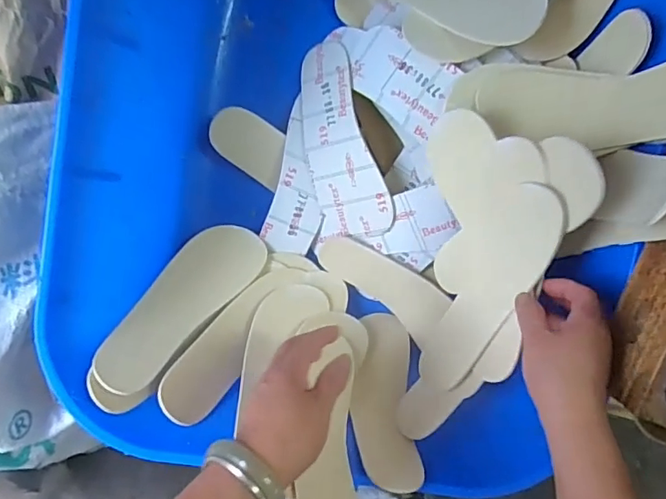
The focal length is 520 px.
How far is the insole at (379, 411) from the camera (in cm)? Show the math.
Opposite edges: (372, 314), (393, 492)
Real size ≈ 18.7 cm
Apparent size = √((393 - 372)² + (492 - 314)²) = 179 px
Distance from the camera = focal length · real size / apparent size = 520 · 18.7 / 179 = 54.3 cm
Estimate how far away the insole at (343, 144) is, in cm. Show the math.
Opposite edges: (327, 41), (360, 237)
Real size ≈ 21.6 cm
Apparent size = √((360 - 327)² + (237 - 41)²) = 199 px
Distance from the camera = focal length · real size / apparent size = 520 · 21.6 / 199 = 56.4 cm
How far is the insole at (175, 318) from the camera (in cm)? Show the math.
Opposite edges: (250, 230), (99, 382)
Real size ≈ 21.8 cm
Apparent size = √((250 - 99)² + (382 - 230)²) = 214 px
Distance from the camera = focal length · real size / apparent size = 520 · 21.8 / 214 = 53.0 cm
